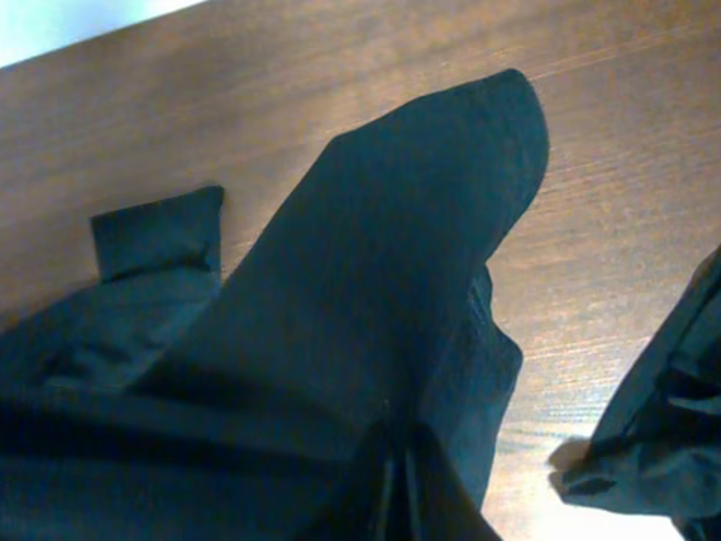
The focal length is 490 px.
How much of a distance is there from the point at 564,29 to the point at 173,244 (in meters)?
0.36

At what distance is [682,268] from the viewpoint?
1.106 feet

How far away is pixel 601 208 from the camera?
0.35 meters

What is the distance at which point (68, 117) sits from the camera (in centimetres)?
46.5

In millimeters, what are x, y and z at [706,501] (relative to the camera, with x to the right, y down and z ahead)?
(232, 155, 307)

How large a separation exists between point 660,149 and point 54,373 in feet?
1.74

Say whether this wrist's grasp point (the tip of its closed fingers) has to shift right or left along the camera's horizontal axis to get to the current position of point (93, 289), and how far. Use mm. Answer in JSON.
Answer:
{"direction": "left", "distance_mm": 241}

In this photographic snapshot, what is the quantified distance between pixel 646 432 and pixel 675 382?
4.1 centimetres

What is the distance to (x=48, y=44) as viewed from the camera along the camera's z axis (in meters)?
0.47

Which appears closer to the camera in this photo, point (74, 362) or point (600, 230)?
point (600, 230)

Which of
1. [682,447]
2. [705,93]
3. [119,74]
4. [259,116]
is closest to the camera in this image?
[682,447]

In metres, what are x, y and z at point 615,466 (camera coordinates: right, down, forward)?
(0.180, 0.139, 0.330)

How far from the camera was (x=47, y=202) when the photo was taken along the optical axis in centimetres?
46.7

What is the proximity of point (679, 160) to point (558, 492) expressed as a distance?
0.26 metres

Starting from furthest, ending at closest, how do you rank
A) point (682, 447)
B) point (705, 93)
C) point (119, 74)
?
point (119, 74) > point (705, 93) > point (682, 447)

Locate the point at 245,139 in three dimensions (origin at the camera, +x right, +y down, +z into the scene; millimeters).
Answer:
(-96, -112, 422)

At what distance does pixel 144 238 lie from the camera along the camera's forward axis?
44.0 cm

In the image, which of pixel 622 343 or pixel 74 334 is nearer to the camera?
pixel 622 343

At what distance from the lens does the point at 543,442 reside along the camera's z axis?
35.6 cm

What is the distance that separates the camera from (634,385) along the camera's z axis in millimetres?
341

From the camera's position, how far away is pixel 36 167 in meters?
0.47

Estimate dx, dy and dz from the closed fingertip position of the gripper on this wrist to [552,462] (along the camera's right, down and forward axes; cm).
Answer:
(13.6, 10.9, 25.9)

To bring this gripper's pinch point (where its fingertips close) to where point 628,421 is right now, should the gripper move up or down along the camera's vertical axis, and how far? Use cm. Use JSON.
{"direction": "down", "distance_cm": 7.6}

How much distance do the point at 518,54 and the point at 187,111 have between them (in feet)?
0.93

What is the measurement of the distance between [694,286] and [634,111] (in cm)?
13.7

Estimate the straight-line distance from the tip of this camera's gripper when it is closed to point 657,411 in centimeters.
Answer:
32.1

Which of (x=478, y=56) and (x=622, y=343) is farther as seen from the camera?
(x=478, y=56)
